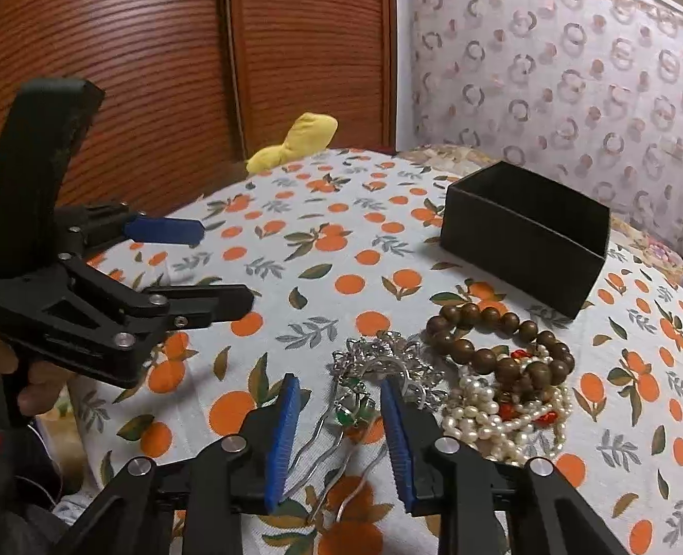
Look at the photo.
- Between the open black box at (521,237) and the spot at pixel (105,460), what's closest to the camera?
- The spot at pixel (105,460)
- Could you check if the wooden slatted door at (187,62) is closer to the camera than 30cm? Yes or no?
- No
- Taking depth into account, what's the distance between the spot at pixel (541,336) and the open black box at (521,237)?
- 7.1cm
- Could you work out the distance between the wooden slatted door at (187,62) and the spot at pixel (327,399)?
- 86.4cm
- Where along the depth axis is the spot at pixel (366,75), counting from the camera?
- 106.9cm
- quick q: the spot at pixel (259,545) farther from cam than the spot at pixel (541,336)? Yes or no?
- No
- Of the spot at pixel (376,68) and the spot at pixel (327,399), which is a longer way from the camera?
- The spot at pixel (376,68)
